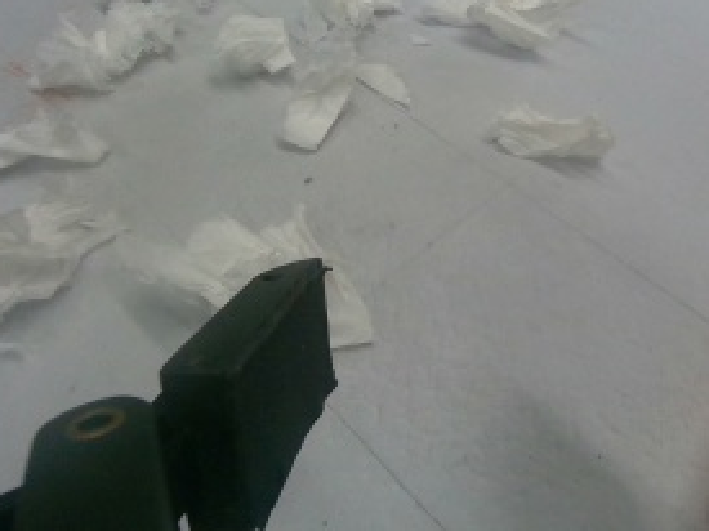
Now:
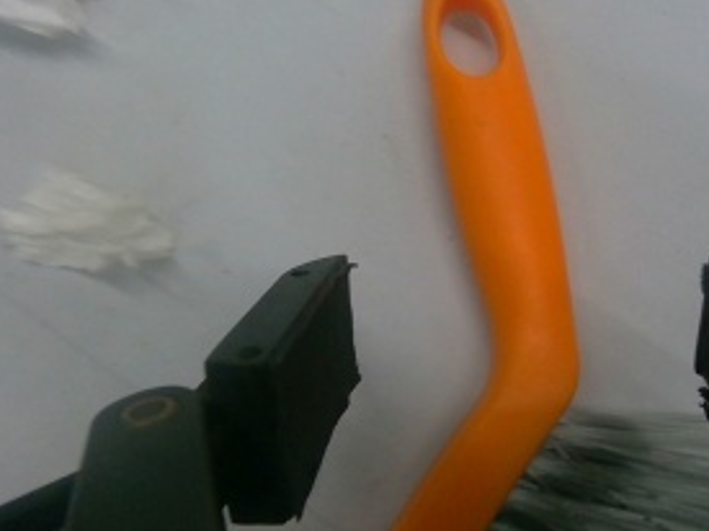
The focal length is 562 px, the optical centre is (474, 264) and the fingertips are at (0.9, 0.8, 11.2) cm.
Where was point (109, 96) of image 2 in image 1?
[555, 82]
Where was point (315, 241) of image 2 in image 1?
[701, 172]
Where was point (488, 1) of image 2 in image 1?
out of view
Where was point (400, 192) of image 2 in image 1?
out of view
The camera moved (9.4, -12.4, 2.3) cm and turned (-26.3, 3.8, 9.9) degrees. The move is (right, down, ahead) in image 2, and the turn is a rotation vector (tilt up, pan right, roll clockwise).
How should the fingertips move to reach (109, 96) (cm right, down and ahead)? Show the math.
Same point in image 1: (555, 82)
Lens distortion: small
With the camera's turn undone = (555, 82) rotated by (26.3, -3.8, -9.9) degrees = (467, -293)
Shift in y = -293 - 96 = -389 px
Pixels from centre = -293 - 264 = -557 px
Depth = (focal length * move down - pixels from centre * move ahead) / shift = (562 * (-12.4) - (-557) * 2.3) / (-389) = (-6968.8 - (-1281.1)) / (-389) = -5687.7 / (-389) = 14.6 cm
Right of the camera = (x - centre x) * depth / focal length = (109 - 474) * 14.6 / 562 = -9.5 cm
Down from the camera = (y - centre y) * depth / focal length = (96 - 264) * 14.6 / 562 = -4.4 cm
Offset = (right, down, depth) - fingertips = (-9.5, -4.4, 14.6) - (0.9, 0.8, 11.2) = (-10.4, -5.2, 3.4) cm
Is that point where the fingertips would close? no
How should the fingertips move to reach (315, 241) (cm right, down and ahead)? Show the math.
Same point in image 1: (701, 172)
Lens distortion: small
With the camera's turn undone = (701, 172) rotated by (26.3, -3.8, -9.9) degrees = (656, -177)
Shift in y = -177 - 241 = -418 px
Pixels from centre = -177 - 264 = -441 px
Depth = (focal length * move down - pixels from centre * move ahead) / shift = (562 * (-12.4) - (-441) * 2.3) / (-418) = (-6968.8 - (-1014.3)) / (-418) = -5954.5 / (-418) = 14.2 cm
Right of the camera = (x - centre x) * depth / focal length = (315 - 474) * 14.2 / 562 = -4.0 cm
Down from the camera = (y - centre y) * depth / focal length = (241 - 264) * 14.2 / 562 = -0.6 cm
Offset = (right, down, depth) - fingertips = (-4.0, -0.6, 14.2) - (0.9, 0.8, 11.2) = (-4.9, -1.4, 3.0) cm
Is that point where the fingertips would close? no
